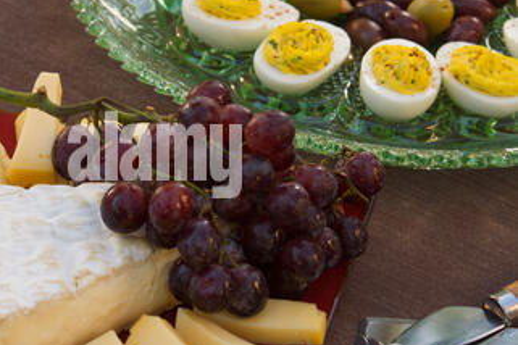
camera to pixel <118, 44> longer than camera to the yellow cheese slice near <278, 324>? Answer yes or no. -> Yes.
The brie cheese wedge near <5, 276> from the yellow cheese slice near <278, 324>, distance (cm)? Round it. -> 11 cm or so.
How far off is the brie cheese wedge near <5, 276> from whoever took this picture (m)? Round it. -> About 0.57 m from the camera.
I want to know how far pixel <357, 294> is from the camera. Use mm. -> Looks like 647 mm.
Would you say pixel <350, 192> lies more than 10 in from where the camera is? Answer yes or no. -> Yes.
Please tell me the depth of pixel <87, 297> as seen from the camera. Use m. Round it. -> It's 0.58 m away.
